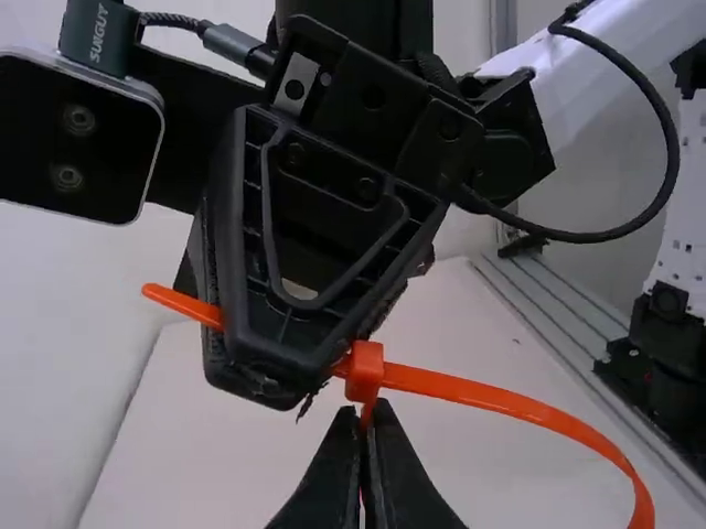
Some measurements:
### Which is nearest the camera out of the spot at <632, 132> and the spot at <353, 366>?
spot at <353, 366>

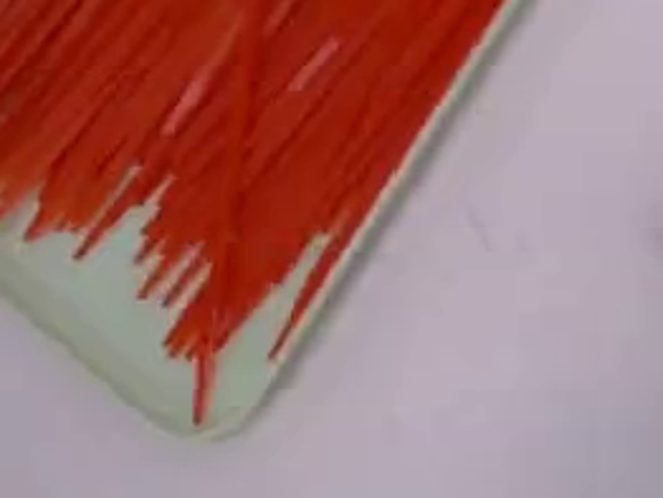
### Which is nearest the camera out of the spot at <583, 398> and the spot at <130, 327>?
spot at <583, 398>

